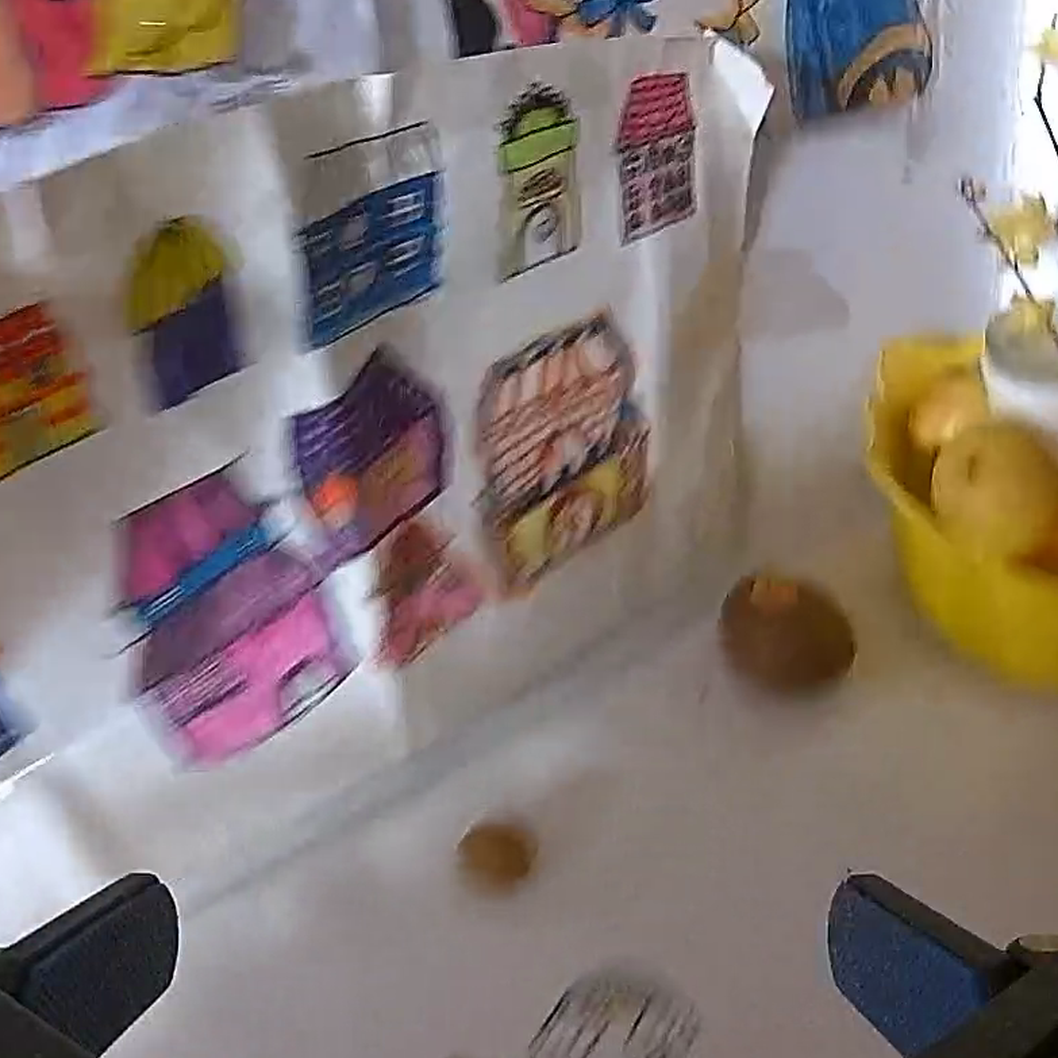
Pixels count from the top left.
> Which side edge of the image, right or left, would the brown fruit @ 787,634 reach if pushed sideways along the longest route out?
Left.
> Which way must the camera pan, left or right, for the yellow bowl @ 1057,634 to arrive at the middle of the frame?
Right.
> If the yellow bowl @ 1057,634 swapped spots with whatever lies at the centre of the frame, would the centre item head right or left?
Right.
